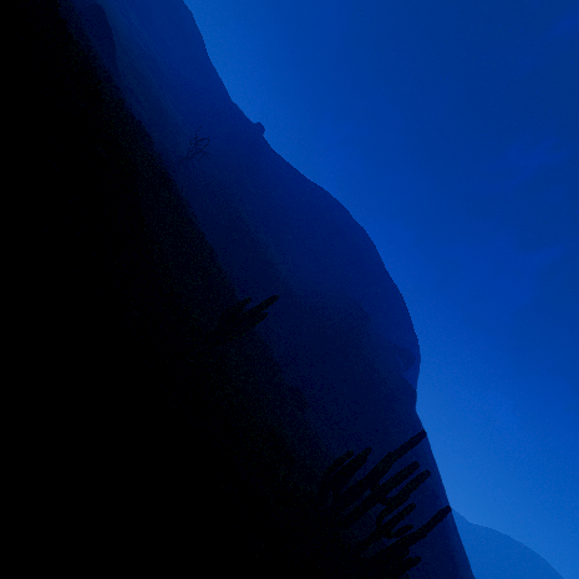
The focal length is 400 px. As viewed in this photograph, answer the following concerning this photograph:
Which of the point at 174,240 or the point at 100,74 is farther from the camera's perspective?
the point at 100,74

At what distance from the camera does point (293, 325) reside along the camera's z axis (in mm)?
53971

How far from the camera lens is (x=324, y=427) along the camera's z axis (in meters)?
43.2

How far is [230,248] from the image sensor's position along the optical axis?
5210 centimetres

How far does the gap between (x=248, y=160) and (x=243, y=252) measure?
32385 millimetres

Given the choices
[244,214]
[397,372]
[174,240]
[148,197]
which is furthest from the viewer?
[397,372]

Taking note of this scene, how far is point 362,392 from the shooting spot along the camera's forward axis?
5257 centimetres

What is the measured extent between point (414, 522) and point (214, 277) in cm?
3439

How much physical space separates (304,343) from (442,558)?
28353 mm

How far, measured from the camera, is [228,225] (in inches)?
2173

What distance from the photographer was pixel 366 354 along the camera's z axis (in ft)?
199

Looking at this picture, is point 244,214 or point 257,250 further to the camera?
point 244,214

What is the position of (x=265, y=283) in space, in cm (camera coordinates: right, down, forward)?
(-333, -78, 5437)

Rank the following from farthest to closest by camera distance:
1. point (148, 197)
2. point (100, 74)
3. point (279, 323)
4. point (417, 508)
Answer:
point (279, 323), point (417, 508), point (100, 74), point (148, 197)

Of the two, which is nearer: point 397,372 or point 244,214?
point 244,214

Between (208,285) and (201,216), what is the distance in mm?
30535

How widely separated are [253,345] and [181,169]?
39705 mm

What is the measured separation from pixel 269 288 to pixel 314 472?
32600 mm

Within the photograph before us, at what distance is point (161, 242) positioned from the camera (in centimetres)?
2136

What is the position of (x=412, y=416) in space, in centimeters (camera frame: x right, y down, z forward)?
(1816, 1897, 6020)

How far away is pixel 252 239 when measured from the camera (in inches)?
2361

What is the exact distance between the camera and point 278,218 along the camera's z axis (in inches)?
3007

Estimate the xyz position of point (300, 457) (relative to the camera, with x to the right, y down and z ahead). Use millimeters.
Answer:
(683, 10505, 24362)
